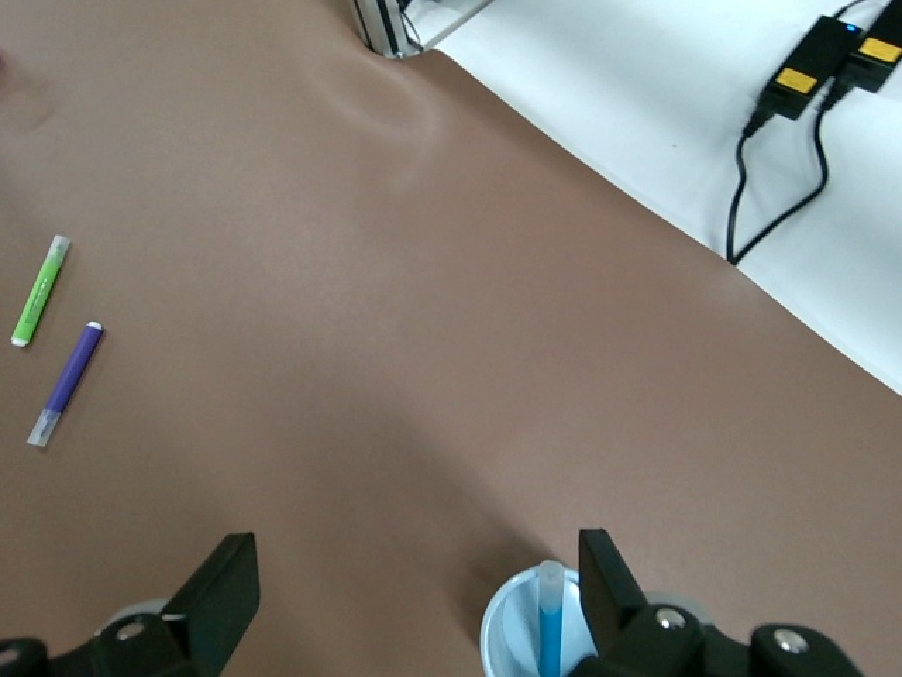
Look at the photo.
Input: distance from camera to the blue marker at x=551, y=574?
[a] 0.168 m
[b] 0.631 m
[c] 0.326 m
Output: c
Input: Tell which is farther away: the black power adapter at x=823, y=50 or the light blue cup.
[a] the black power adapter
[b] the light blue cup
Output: a
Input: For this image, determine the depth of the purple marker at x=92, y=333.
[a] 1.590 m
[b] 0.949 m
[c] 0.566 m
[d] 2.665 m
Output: c
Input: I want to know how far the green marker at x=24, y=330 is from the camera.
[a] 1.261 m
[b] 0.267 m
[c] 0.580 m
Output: c
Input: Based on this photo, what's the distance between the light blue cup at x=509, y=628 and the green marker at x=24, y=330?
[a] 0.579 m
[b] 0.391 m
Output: a
